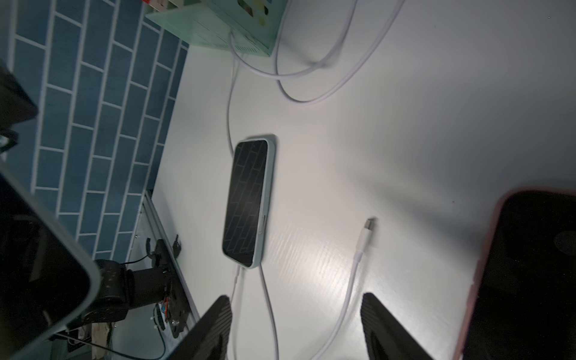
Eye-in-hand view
> Should the jaws be shifted right to match up with the dark-screened phone at (248, 202)?
no
> Where along the depth axis is the dark-screened phone at (248, 202), counting from the camera? Tell me briefly.
The dark-screened phone at (248, 202) has a depth from the camera of 25.3 centimeters.
